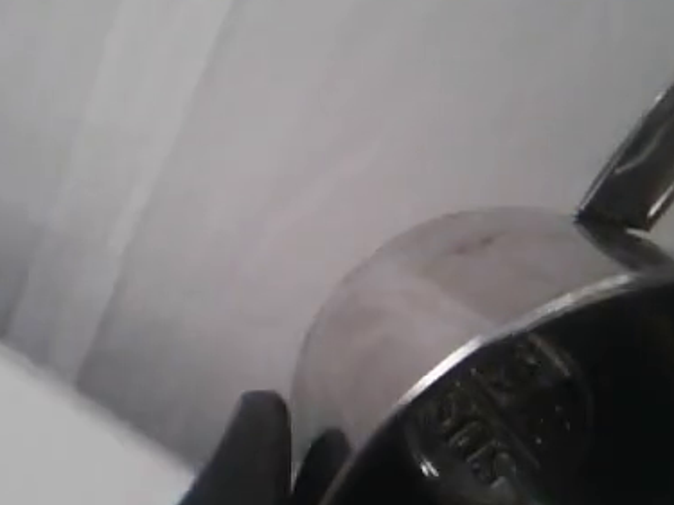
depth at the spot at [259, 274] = 58 centimeters
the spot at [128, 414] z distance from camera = 65 centimeters
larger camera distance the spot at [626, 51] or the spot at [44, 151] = the spot at [44, 151]
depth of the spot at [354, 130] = 52 centimeters
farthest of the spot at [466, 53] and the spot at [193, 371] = the spot at [193, 371]
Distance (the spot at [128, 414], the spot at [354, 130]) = 28 centimeters
